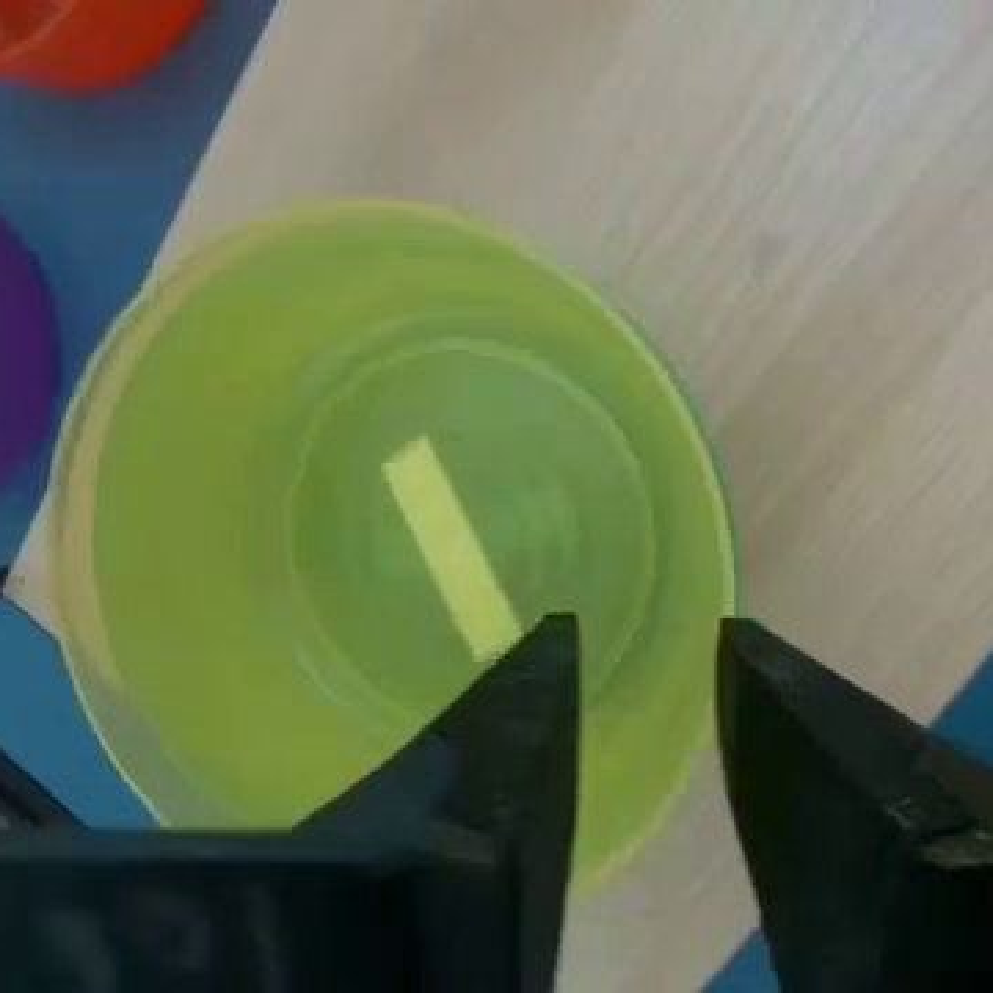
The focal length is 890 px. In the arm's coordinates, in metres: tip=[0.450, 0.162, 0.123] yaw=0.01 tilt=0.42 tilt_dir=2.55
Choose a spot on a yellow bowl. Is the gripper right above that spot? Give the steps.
Yellow bowl: pixel (390, 577)
Spot straight below the gripper: (751, 547)
Gap right in the image ≈ -0.071 m
Gap up in the image ≈ -0.008 m
Image right, in the arm's axes = (cos(yaw), sin(yaw)) = (cos(0.01), sin(0.01)) = (1.000, 0.010)
Image up, in the arm's axes = (-sin(yaw), cos(yaw)) = (-0.010, 1.000)
Move = gap right * image right + gap up * image up = -0.071 * (1.000, 0.010) + (-0.008) * (-0.010, 1.000) = (-0.071, -0.009) m
New position = tip + move = (0.450, 0.162) + (-0.071, -0.009) = (0.379, 0.153) m
Length of the move = sqrt((-0.071)^2 + (-0.009)^2) = 0.072 m
Lined up (within 0.02 m)? 0.072 >= 0.02, so no
